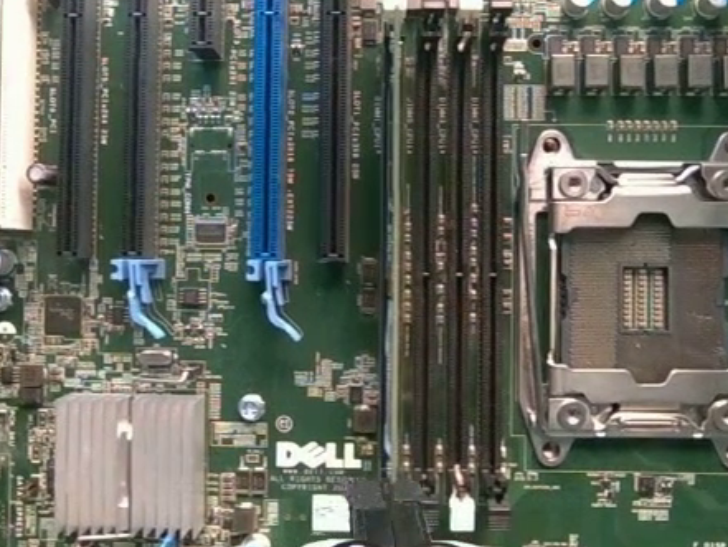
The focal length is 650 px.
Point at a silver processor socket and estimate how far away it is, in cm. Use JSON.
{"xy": [646, 293], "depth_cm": 20.0}
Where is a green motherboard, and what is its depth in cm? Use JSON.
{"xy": [225, 342], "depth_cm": 20.7}
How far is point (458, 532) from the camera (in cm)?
20.0
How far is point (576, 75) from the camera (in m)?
0.204
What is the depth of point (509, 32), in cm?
20.5
